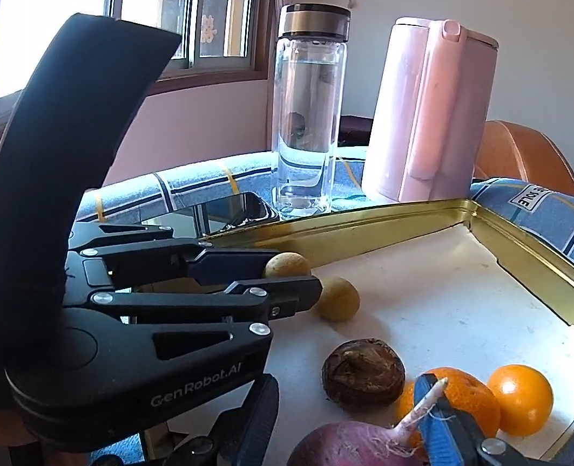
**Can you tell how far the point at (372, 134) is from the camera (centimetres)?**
37.9 centimetres

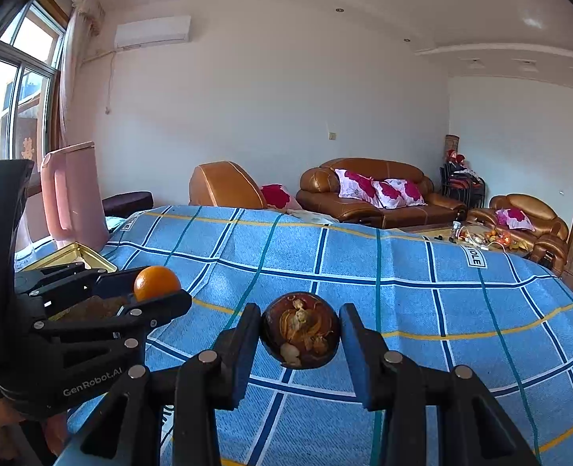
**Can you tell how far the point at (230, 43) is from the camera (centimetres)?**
193.3 centimetres

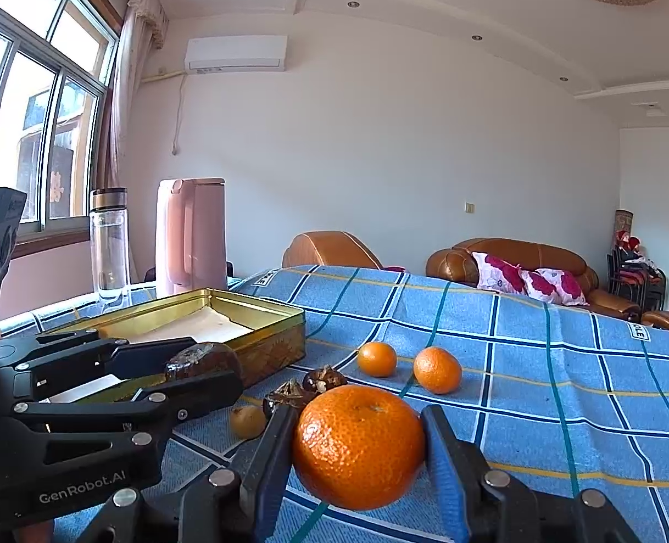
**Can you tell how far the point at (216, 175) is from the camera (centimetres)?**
244.4 centimetres

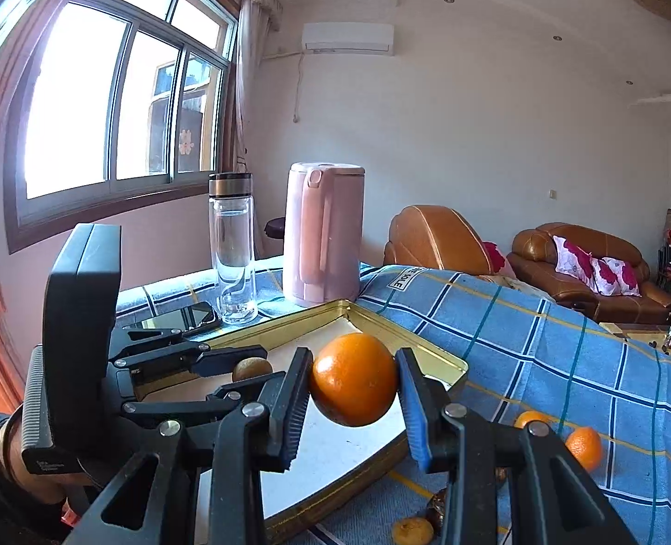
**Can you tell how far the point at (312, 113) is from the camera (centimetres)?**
221.8 centimetres

